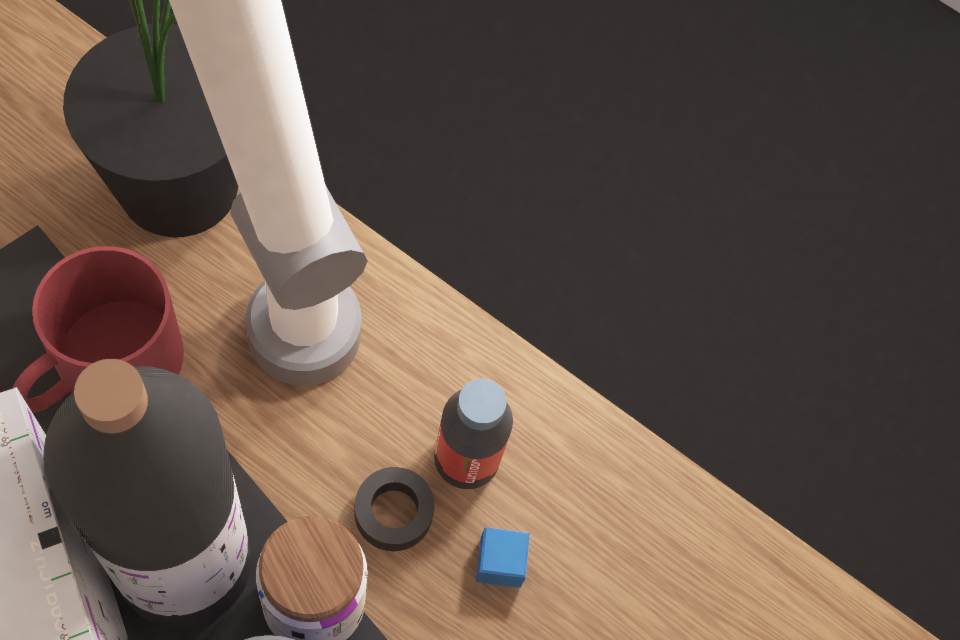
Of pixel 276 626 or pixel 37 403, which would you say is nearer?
pixel 276 626

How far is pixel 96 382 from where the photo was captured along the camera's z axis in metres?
0.579

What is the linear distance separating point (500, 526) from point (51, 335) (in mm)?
332

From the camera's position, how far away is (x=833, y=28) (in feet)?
7.118

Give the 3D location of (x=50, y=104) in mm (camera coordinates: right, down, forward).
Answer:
(-331, -166, 997)

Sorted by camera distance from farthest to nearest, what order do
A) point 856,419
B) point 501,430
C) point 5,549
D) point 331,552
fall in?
point 856,419
point 501,430
point 331,552
point 5,549

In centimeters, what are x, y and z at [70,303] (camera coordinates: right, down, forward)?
(-28.3, -1.1, 89.5)

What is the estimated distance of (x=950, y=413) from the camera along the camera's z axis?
1.892 meters

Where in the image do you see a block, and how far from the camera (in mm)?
[502,557], 852 mm

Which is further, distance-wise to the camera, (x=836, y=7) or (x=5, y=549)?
(x=836, y=7)

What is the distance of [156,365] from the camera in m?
0.862

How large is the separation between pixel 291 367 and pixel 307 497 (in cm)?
9.0

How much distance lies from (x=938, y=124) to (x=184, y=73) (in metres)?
1.554

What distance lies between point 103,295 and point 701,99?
1.366 metres

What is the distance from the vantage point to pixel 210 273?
0.951 meters

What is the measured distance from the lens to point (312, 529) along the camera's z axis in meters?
0.776

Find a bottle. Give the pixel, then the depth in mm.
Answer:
[473, 434], 821 mm

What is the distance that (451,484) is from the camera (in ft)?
2.954

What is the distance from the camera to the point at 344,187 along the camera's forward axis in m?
1.951
